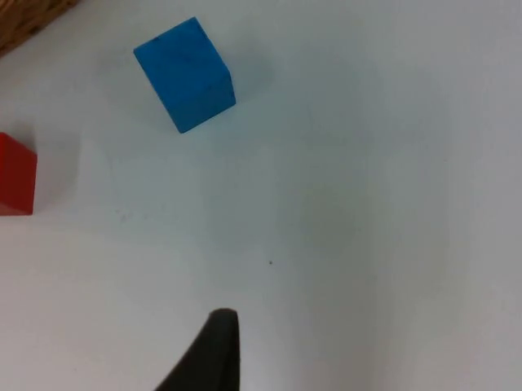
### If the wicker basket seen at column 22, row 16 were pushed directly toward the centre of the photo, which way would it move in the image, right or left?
right

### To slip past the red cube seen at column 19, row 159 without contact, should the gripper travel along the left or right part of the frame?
right

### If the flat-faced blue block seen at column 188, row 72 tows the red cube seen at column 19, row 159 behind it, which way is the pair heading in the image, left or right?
right

